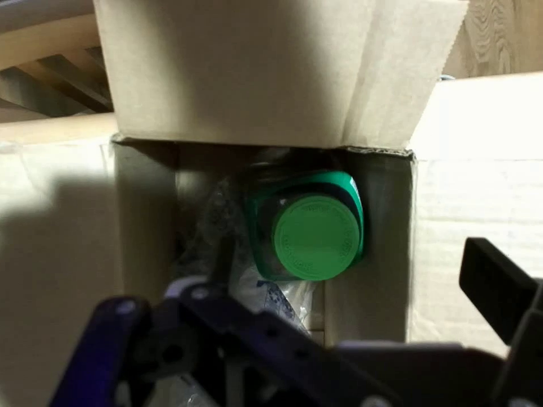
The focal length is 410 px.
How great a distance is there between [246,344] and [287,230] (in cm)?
18.9

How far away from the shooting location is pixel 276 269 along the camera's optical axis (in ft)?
1.03

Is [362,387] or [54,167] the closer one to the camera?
[362,387]

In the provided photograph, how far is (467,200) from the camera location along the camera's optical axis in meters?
0.22

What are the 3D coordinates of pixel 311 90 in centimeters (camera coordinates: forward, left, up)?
(20.0, -1.9, 5.5)

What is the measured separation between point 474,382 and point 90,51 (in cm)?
43.2

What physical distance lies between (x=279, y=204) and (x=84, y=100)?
0.37 m

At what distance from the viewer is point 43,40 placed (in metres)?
0.36

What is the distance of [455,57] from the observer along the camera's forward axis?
4.230ft

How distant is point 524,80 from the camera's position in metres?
0.48

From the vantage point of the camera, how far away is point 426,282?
22.4cm

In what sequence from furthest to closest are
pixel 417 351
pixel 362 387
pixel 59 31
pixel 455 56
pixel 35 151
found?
1. pixel 455 56
2. pixel 59 31
3. pixel 35 151
4. pixel 417 351
5. pixel 362 387

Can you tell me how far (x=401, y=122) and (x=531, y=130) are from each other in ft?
1.20

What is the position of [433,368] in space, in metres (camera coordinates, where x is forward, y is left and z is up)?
(0.089, -0.035, -0.036)

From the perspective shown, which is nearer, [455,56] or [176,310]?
[176,310]

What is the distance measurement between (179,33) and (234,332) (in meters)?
0.13

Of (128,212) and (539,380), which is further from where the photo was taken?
(128,212)

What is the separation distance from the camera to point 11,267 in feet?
0.74

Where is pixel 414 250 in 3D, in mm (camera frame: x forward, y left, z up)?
(222, -76, -25)

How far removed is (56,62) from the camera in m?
0.42

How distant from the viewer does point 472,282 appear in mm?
150

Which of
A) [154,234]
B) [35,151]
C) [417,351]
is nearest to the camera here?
[417,351]

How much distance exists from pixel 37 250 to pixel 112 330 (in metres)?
0.16
